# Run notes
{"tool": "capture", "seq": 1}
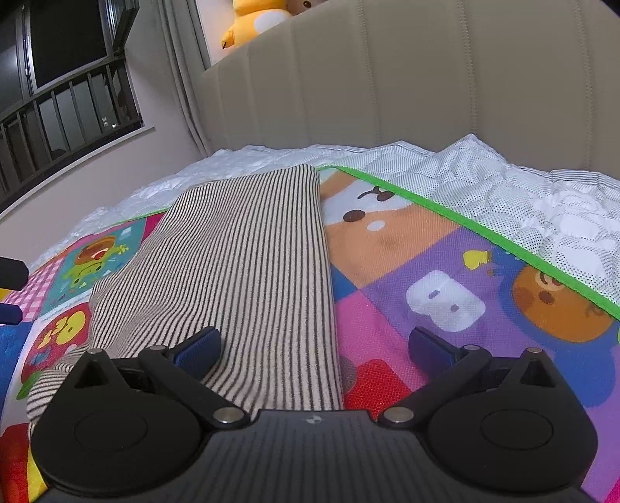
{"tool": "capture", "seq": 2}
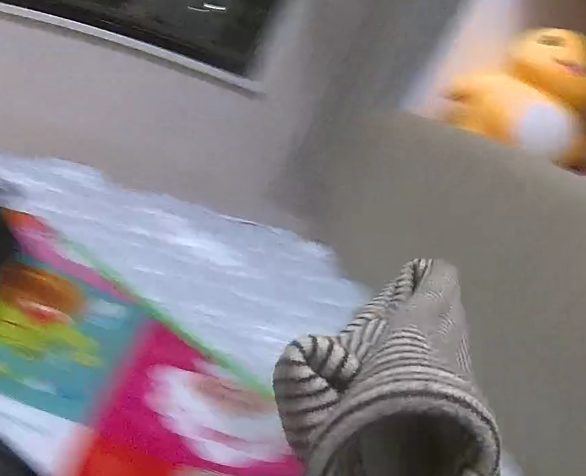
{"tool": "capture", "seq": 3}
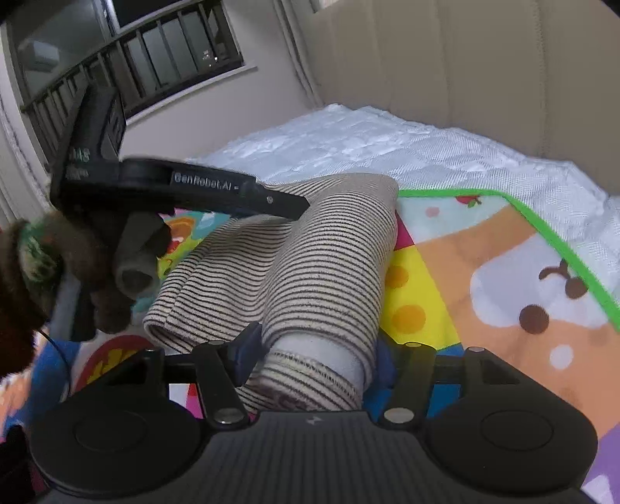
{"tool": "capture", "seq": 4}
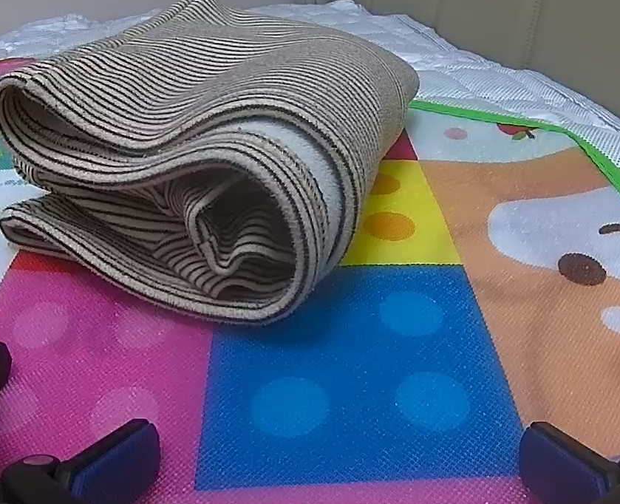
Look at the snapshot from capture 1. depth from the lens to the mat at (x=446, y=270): 177 millimeters
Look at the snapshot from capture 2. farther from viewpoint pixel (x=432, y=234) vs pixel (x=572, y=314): pixel (x=432, y=234)
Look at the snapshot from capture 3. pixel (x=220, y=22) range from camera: 1199 millimeters
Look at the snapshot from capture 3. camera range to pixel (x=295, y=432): 52 millimeters
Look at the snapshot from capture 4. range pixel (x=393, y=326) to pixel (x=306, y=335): 30 millimeters
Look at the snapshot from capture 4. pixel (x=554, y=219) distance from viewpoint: 244 millimeters
